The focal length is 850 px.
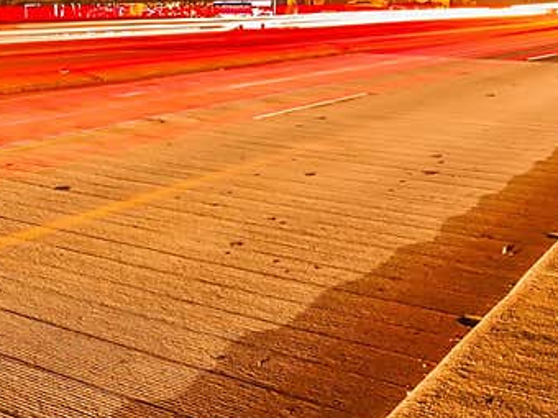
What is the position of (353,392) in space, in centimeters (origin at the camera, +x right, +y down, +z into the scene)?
(35, 87, 417)

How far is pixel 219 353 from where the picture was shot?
452 centimetres

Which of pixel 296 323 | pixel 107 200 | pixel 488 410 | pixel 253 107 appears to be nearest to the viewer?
pixel 488 410

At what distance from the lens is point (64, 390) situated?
4.02 m

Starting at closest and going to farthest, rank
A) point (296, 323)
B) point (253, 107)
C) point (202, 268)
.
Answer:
point (296, 323) → point (202, 268) → point (253, 107)

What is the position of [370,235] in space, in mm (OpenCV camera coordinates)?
(712, 200, 6864)

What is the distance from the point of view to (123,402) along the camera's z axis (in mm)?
3938

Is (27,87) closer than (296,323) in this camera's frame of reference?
No

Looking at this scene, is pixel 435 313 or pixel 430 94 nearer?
pixel 435 313

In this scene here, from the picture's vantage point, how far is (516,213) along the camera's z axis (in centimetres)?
765

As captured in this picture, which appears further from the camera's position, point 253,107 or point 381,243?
point 253,107

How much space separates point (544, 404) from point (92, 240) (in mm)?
3681

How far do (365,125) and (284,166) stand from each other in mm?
3277

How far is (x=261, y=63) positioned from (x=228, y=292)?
17.3 meters

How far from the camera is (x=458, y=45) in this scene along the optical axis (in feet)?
102

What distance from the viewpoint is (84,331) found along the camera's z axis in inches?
186

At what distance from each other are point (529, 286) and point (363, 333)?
1.21 metres

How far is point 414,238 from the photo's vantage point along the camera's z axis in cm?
681

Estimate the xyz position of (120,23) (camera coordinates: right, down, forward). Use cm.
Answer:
(-855, -1001, 4447)

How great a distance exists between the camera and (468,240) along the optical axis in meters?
6.82

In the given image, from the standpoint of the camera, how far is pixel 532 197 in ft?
27.1

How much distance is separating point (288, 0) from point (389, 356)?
2404 inches

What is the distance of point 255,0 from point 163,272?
63199mm
